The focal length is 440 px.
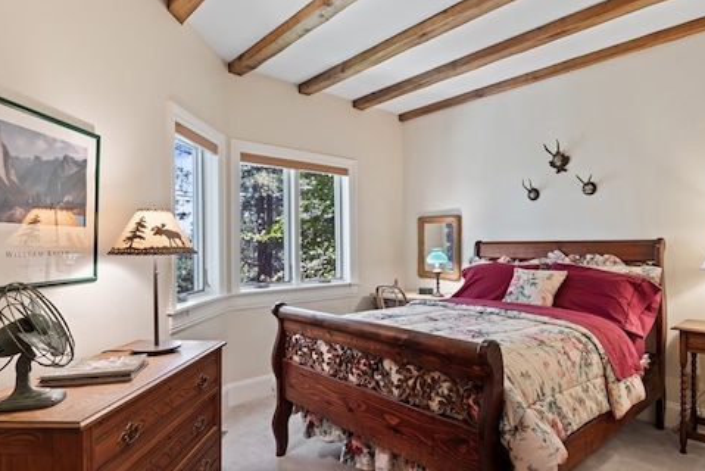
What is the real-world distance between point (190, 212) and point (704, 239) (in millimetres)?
3673

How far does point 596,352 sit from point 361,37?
2.57 metres

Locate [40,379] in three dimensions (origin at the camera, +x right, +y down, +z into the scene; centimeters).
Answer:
(-108, 50, 156)

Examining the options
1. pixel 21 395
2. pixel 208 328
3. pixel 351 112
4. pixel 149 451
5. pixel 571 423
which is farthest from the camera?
pixel 351 112

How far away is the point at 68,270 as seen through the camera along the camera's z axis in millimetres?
1863

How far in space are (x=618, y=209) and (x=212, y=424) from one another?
126 inches

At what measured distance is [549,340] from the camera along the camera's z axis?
2174mm

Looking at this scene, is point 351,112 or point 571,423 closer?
point 571,423

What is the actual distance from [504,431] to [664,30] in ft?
10.0

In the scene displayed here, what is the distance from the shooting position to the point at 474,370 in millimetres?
1711

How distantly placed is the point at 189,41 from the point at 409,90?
1949 millimetres

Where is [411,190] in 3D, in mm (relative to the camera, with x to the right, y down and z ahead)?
(680, -509, 4987)

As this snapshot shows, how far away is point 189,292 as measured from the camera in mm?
3274

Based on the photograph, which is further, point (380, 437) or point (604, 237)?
point (604, 237)

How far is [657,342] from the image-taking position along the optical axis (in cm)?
303

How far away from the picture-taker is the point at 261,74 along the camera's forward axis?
3.91 m

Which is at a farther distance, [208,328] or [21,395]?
[208,328]

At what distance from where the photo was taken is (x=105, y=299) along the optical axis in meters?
2.12

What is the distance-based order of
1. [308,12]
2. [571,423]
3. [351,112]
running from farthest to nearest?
[351,112], [308,12], [571,423]

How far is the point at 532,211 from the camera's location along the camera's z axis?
3875 mm

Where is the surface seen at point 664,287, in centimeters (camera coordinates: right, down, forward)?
(225, 38, 306)

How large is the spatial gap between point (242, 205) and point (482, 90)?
2.52 m

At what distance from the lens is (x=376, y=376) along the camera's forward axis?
2187 millimetres
